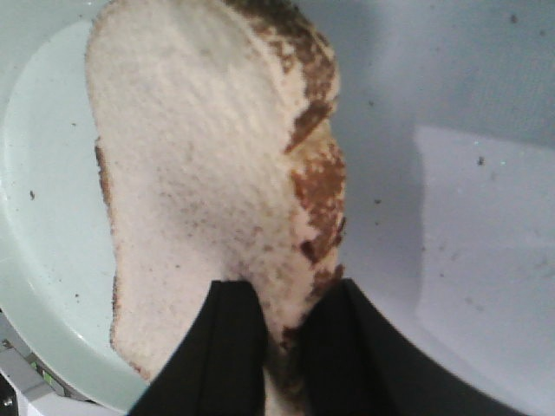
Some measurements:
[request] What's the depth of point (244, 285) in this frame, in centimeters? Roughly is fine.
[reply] 11 centimeters.
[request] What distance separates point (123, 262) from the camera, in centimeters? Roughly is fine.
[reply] 16 centimeters.
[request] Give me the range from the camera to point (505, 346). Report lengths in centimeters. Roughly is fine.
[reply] 12 centimeters.
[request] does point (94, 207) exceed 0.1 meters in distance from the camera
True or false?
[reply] True.
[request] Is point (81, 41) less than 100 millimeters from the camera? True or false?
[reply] False.
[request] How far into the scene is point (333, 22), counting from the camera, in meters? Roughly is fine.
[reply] 0.13 meters.
